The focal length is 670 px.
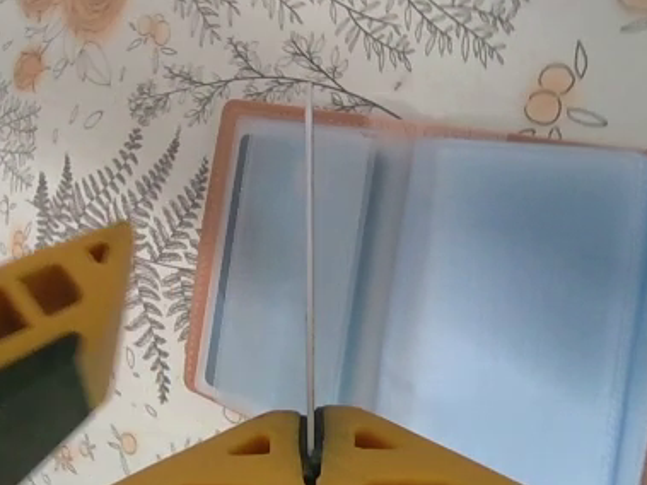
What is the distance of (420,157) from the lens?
0.614 ft

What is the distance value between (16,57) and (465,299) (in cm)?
24.6

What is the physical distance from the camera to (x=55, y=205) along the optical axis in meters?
0.292

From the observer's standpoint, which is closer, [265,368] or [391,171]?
[391,171]

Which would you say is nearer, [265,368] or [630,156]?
[630,156]

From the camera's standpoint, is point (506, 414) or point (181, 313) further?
point (181, 313)

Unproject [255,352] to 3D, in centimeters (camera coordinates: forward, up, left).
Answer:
(22.1, -3.6, 2.2)

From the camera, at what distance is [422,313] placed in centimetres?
18.7

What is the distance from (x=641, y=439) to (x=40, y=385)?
0.130 meters

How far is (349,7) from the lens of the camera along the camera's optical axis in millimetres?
210

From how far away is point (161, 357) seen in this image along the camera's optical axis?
10.09 inches

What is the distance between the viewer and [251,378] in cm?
22.3

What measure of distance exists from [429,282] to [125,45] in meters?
0.164

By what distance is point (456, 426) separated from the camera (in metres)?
0.183

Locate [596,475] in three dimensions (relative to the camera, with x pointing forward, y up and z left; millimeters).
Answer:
(163, -55, -64)

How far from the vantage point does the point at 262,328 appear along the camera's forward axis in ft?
0.718

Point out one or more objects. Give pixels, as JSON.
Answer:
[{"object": "thin card", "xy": [309, 255]}]

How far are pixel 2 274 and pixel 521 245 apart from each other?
0.120 meters
